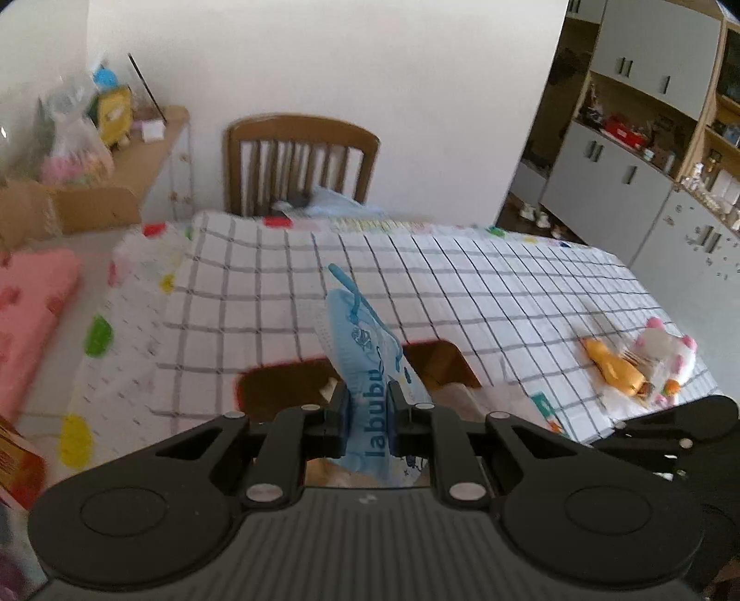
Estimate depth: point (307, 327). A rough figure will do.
36 centimetres
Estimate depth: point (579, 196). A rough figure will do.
218 centimetres
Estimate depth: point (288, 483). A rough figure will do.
6 centimetres
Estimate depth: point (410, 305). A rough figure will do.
41 centimetres
